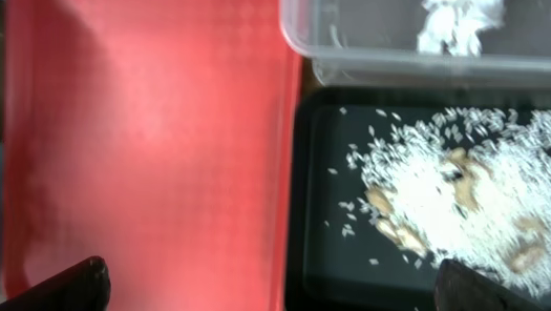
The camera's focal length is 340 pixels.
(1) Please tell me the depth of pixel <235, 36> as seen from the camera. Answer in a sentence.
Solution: It's 298 mm away.
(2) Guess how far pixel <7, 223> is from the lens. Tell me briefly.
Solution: 350 mm or so.
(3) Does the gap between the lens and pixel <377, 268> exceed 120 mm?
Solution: Yes
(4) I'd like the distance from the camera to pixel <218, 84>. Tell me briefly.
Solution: Roughly 304 mm from the viewpoint.
